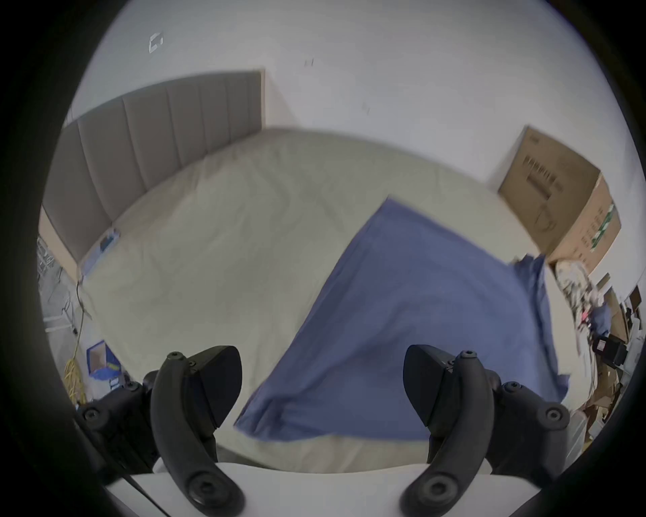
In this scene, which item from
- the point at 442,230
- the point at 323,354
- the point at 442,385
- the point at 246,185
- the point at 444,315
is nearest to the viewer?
the point at 442,385

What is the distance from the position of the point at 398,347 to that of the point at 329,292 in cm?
12.1

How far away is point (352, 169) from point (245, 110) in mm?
696

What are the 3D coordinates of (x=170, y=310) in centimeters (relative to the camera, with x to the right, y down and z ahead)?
(-22.3, 7.5, 21.3)

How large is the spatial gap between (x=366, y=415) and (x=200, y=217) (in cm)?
44.7

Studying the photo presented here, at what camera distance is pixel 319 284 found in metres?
0.275

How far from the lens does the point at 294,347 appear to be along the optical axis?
0.692 ft

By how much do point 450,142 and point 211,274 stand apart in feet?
3.941

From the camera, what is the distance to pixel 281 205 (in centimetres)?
38.9

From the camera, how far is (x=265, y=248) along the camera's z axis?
30.8 cm

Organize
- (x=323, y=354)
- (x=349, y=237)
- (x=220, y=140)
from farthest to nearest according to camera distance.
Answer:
(x=220, y=140), (x=349, y=237), (x=323, y=354)

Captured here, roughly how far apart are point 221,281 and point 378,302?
0.234m

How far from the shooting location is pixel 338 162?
585mm

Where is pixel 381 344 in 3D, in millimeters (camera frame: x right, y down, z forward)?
(73, 109, 221)

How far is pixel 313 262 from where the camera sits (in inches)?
11.82

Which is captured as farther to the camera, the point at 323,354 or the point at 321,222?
the point at 321,222

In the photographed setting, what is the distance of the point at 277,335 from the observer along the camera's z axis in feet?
0.720

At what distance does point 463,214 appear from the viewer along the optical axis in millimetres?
479

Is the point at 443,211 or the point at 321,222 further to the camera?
the point at 443,211

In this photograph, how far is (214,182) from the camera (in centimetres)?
44.6

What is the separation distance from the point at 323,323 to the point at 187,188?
0.506 meters

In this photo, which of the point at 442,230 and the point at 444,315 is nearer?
the point at 444,315

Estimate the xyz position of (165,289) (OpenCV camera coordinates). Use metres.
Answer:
(-0.250, 0.048, 0.233)
